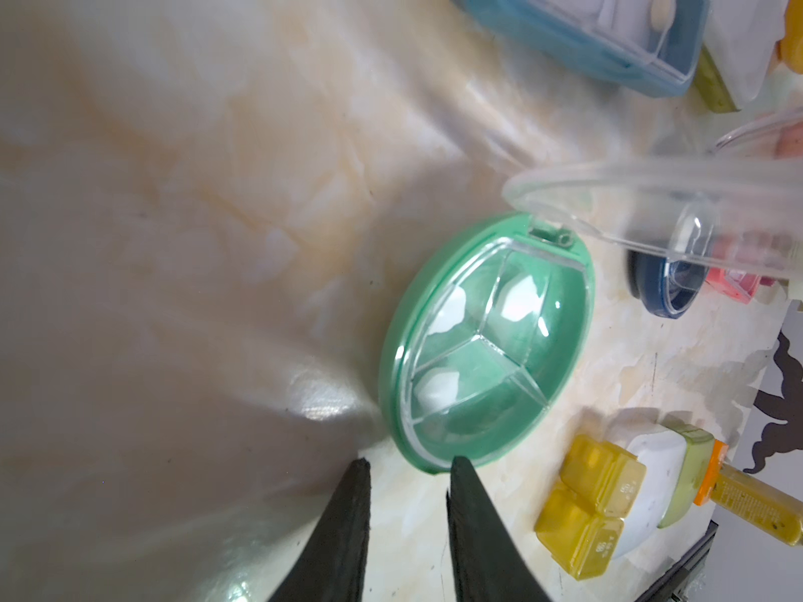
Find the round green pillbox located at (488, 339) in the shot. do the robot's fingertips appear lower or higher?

lower

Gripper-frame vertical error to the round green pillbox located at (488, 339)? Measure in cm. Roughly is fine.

up by 3

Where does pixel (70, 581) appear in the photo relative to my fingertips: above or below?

below

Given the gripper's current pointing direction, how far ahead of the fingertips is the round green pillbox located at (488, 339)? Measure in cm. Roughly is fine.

2

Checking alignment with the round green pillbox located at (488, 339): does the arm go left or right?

right

